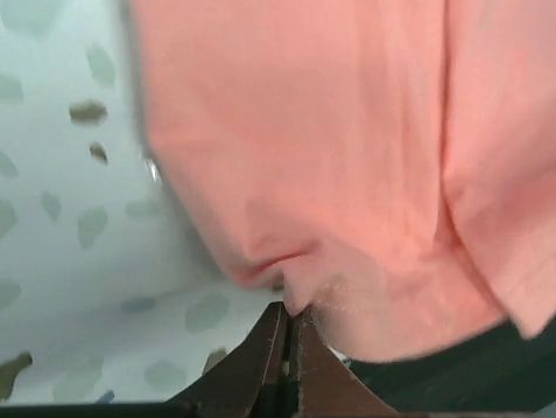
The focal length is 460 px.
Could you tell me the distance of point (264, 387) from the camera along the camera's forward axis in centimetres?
8.1

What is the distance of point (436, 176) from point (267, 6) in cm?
10.1

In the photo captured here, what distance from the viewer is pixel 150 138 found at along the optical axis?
0.495 feet

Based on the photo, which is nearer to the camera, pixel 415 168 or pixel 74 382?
pixel 74 382

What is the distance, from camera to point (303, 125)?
0.173m

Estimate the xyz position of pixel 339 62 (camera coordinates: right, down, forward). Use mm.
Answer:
(23, -55, 173)

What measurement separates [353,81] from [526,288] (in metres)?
0.113

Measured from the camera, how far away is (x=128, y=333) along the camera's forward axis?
169mm

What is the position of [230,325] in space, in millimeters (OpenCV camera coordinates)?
(-19, 48, 187)

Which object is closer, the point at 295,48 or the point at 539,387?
the point at 295,48

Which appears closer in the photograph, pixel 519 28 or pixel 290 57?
pixel 290 57

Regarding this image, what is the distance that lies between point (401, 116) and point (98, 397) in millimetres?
162

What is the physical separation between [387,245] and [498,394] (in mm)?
169

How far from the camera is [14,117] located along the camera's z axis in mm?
138

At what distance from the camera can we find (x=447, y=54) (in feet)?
0.638

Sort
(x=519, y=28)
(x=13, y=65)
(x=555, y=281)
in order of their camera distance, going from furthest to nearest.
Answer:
(x=519, y=28)
(x=555, y=281)
(x=13, y=65)

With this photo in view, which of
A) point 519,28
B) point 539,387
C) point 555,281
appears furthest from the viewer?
point 539,387

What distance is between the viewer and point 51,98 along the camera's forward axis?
140 millimetres

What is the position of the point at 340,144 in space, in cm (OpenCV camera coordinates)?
(2.5, -2.5, 18.1)

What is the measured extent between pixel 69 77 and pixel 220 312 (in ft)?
0.322

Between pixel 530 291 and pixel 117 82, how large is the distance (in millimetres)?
177

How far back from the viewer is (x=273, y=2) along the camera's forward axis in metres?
0.158

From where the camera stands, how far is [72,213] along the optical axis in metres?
0.151
